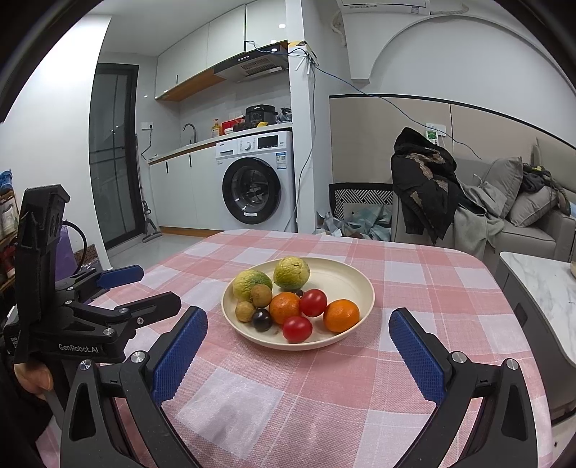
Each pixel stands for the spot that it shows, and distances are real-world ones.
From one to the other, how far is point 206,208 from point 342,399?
2.223 metres

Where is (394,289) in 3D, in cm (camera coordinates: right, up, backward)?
(15.5, -6.6, -32.7)

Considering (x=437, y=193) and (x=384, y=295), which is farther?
(x=437, y=193)

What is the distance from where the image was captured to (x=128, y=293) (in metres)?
0.313

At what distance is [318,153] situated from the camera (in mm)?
1672

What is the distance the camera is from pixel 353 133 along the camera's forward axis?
1.853 meters

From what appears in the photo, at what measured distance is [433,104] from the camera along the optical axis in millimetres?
1362

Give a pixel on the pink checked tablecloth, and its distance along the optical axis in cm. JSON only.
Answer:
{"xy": [414, 274], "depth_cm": 36.1}

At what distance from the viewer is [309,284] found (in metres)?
0.350

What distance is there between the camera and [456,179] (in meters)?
0.985

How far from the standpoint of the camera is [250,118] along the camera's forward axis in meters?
1.744

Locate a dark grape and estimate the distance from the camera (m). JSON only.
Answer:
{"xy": [262, 319], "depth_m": 0.242}

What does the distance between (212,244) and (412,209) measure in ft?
2.869

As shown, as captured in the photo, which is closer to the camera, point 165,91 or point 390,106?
point 390,106

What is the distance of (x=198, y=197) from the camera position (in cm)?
209.0

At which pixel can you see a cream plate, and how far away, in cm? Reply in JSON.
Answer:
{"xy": [351, 279], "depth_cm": 33.9}

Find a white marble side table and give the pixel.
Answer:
(540,284)

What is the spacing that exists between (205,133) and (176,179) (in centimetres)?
77.8

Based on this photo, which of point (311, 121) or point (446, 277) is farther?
point (311, 121)

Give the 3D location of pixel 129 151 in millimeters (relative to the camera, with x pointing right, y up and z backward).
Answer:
(-2040, 1173, -1889)

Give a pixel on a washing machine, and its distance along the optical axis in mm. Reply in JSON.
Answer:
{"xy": [257, 180], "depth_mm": 1720}

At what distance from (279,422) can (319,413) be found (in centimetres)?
3.9
